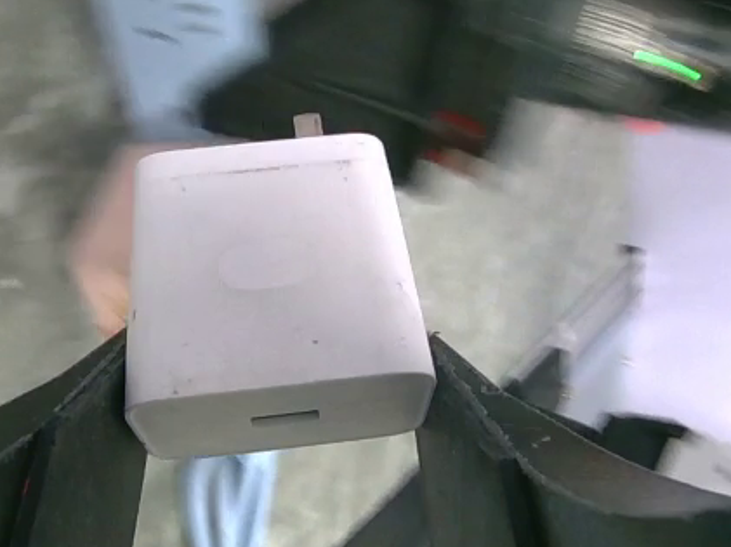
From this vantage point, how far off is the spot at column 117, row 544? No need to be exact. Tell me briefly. Looks like 113 mm.
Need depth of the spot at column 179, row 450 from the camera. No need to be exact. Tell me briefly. Looks like 121 mm.
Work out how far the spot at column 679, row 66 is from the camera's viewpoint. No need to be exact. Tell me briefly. 202 mm or so.
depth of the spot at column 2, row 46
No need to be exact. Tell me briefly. About 215 mm from the camera.
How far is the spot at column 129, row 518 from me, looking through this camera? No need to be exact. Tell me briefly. Somewhere near 120 mm.
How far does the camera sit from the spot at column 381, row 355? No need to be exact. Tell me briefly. Maybe 114 mm.
